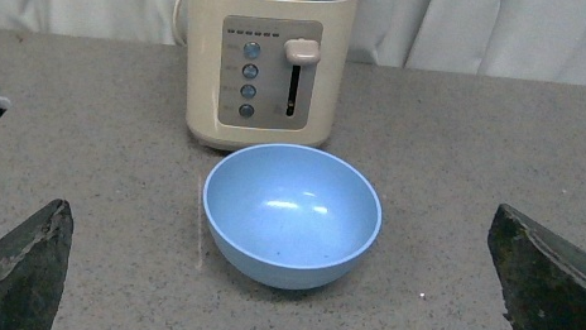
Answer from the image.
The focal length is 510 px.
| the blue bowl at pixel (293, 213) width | 12.9 centimetres |
